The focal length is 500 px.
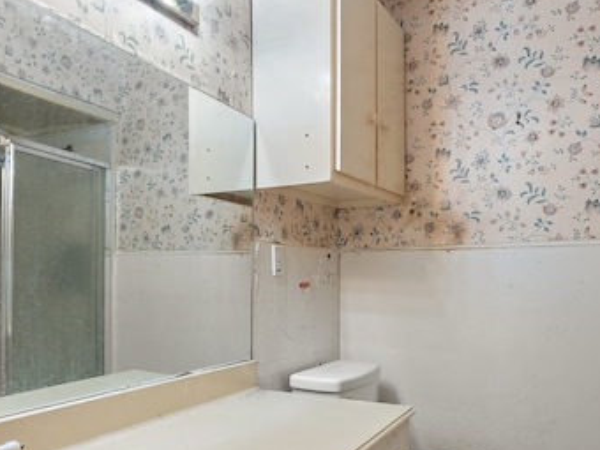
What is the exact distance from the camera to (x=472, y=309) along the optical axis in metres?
2.00

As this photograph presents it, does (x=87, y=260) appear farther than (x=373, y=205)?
No

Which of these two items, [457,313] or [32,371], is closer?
[32,371]

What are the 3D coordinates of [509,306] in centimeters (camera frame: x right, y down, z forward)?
(78, 32, 194)

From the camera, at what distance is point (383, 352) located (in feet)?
6.96

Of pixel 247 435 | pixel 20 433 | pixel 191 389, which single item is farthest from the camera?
pixel 191 389

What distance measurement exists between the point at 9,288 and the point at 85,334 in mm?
226

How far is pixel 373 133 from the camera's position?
6.18 feet

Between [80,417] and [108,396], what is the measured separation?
3.5 inches

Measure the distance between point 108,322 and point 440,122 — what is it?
1548 millimetres

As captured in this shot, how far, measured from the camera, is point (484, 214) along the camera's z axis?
2.02 m

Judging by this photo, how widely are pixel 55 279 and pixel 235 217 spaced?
2.29 ft

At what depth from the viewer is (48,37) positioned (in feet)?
3.62

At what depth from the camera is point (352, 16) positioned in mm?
1790

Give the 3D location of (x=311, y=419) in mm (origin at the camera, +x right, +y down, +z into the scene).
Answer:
(28, 498, 1236)

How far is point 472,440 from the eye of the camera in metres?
1.93

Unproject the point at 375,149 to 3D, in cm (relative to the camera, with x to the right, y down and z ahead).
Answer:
(27, -26, 190)

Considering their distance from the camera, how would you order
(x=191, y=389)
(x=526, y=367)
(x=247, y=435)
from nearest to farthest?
(x=247, y=435), (x=191, y=389), (x=526, y=367)

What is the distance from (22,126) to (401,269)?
1.54m

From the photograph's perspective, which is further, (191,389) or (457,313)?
(457,313)

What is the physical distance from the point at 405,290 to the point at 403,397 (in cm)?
45

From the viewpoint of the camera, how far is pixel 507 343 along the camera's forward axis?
1.93 metres

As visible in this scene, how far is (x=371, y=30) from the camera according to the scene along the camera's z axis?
192 centimetres
